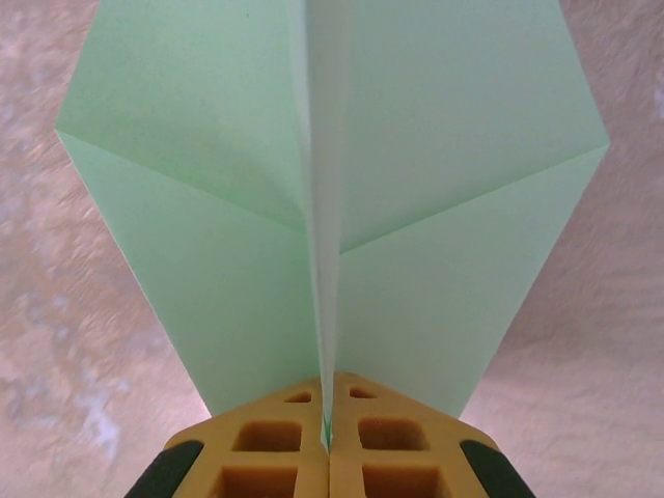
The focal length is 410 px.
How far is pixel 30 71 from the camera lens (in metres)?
0.115

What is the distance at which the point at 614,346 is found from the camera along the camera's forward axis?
3.78 inches

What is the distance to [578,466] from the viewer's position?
0.103 meters

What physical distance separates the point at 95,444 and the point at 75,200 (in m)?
0.080

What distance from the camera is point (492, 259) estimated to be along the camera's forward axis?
87 mm

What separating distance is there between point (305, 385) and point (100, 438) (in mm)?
90

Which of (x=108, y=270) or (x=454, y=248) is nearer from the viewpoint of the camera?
(x=454, y=248)

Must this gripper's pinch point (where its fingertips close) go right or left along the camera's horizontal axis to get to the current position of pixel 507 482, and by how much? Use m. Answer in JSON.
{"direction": "right", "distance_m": 0.023}

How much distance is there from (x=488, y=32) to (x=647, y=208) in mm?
53

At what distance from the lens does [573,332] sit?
0.098 meters

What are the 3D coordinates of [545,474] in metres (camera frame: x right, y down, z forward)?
(0.056, 0.059, 0.105)

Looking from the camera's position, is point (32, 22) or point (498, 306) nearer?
point (498, 306)

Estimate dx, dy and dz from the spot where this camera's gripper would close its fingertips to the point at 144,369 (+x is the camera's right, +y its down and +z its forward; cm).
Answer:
(-5.7, 0.4, 3.0)

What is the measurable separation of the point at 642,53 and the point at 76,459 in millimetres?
194

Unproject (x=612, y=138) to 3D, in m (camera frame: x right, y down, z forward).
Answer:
(0.062, -0.024, 0.089)

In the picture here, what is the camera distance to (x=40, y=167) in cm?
11.9

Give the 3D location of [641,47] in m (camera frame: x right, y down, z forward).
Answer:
(0.066, -0.042, 0.085)

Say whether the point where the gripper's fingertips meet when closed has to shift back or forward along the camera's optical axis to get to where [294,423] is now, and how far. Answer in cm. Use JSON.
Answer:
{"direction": "back", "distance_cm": 2.3}

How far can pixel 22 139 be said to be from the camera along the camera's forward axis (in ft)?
0.390

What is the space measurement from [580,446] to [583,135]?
76 mm

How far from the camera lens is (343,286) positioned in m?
0.086

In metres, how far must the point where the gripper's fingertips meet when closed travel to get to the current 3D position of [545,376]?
0.053

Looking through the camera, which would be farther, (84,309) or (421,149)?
(84,309)

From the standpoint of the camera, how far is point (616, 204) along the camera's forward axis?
0.091 metres
